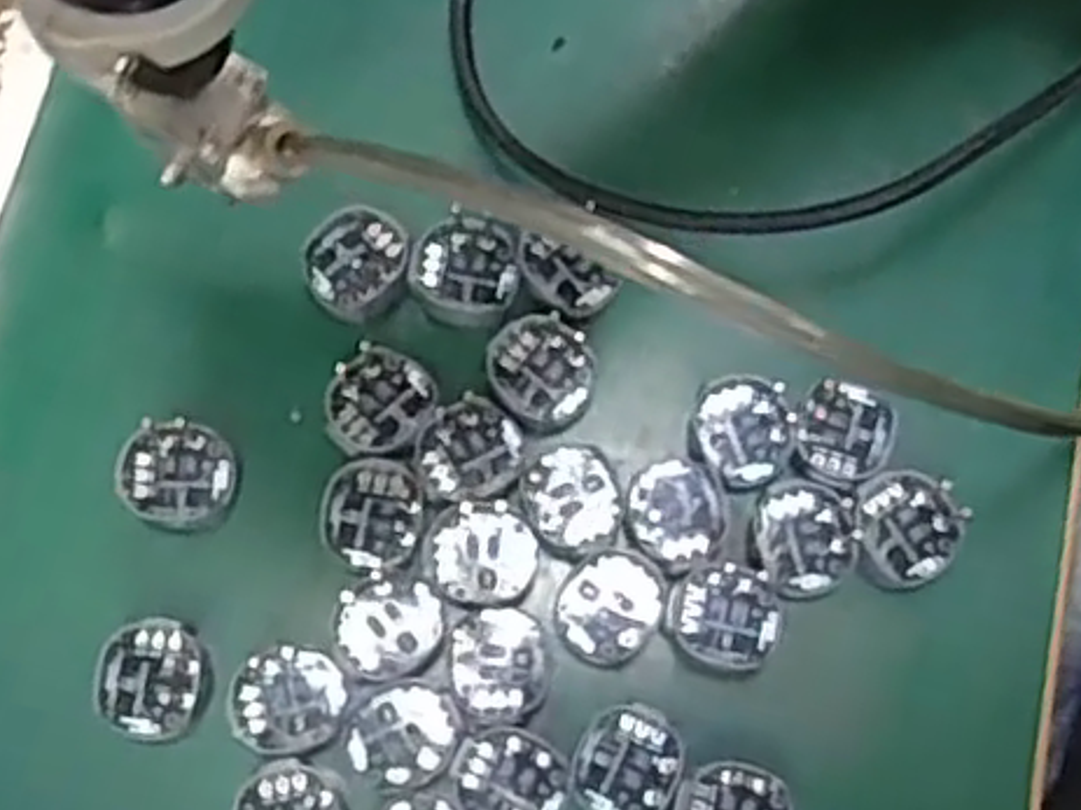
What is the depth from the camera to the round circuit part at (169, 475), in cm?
34.6
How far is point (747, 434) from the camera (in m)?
0.348
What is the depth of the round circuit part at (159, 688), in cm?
32.9
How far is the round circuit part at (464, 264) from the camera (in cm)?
35.8
